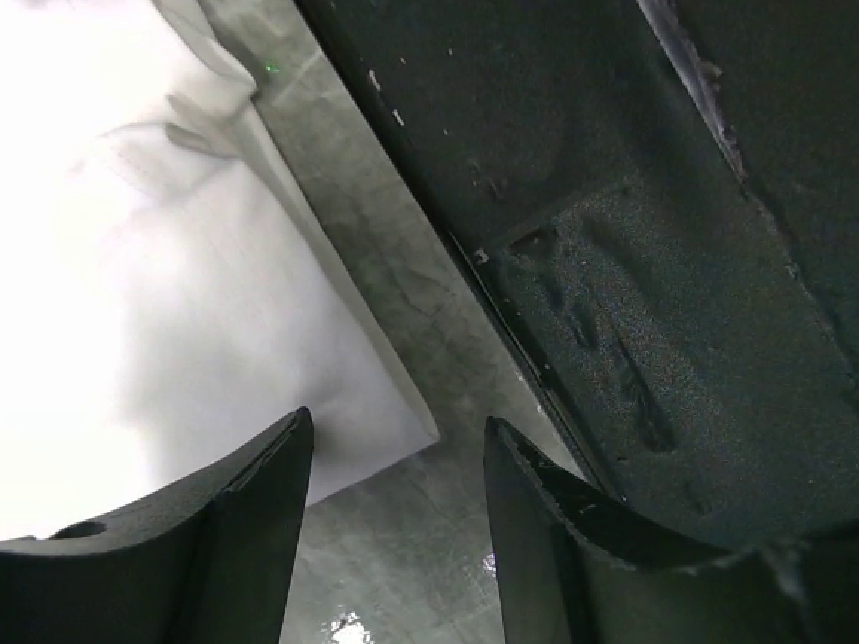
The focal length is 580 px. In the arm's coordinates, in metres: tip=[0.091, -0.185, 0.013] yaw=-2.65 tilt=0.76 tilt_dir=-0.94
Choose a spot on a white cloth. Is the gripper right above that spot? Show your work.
White cloth: at (152, 298)
Spot straight below the gripper: (400, 425)
Offset right in the image ~ -0.071 m
Offset up in the image ~ 0.033 m
Image right, in the arm's axes = (cos(yaw), sin(yaw)) = (cos(-2.65), sin(-2.65)) = (-0.882, -0.472)
Image up, in the arm's axes = (-sin(yaw), cos(yaw)) = (0.472, -0.882)
Move = offset right * image right + offset up * image up = -0.071 * (-0.882, -0.472) + 0.033 * (0.472, -0.882) = (0.078, 0.004) m
New position = tip + move = (0.091, -0.185) + (0.078, 0.004) = (0.169, -0.181) m
Length of the move = sqrt(0.078**2 + 0.004**2) = 0.078 m
Lined up (within 0.02 m)? 0.078 >= 0.02, so no
